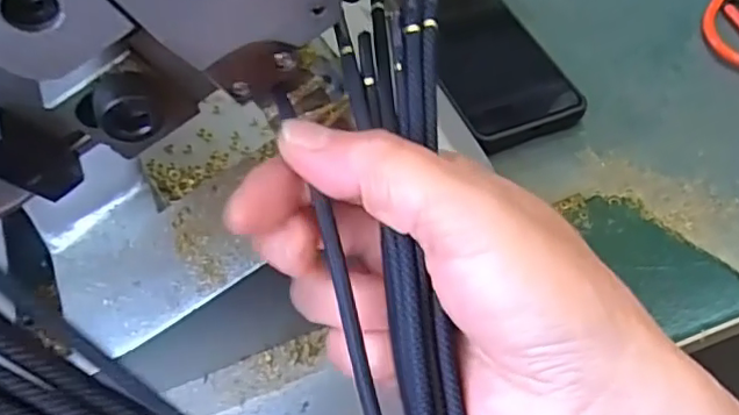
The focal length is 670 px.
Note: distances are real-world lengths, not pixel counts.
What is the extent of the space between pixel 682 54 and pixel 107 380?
413mm

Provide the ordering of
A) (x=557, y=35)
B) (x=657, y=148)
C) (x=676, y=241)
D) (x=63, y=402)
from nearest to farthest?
(x=63, y=402), (x=676, y=241), (x=657, y=148), (x=557, y=35)

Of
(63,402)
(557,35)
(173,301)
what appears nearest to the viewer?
(63,402)

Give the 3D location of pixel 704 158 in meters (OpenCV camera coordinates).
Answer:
(0.200, -0.029, 0.382)

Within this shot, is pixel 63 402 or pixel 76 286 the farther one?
pixel 76 286

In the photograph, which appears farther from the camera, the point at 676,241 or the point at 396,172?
the point at 676,241

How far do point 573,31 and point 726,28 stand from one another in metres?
0.114

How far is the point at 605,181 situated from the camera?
37.0 cm

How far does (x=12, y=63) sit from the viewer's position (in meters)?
0.144

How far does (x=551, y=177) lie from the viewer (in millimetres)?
371

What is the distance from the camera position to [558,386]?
0.155 metres

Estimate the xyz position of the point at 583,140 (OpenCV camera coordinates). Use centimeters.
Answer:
(12.8, -4.0, 38.8)

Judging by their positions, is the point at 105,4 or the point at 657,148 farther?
the point at 657,148

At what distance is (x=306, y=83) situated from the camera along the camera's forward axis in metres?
0.203

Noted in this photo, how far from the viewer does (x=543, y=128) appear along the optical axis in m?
0.383

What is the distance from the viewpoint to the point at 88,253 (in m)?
0.263

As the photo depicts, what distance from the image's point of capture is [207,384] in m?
0.274

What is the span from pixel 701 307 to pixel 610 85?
158 millimetres

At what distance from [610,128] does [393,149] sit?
27.2 centimetres

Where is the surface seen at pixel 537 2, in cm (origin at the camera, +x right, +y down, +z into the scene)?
(11.6, -14.2, 45.6)

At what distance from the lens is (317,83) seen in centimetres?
20.3

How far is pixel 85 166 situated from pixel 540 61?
0.889 ft

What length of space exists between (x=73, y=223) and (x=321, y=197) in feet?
0.460
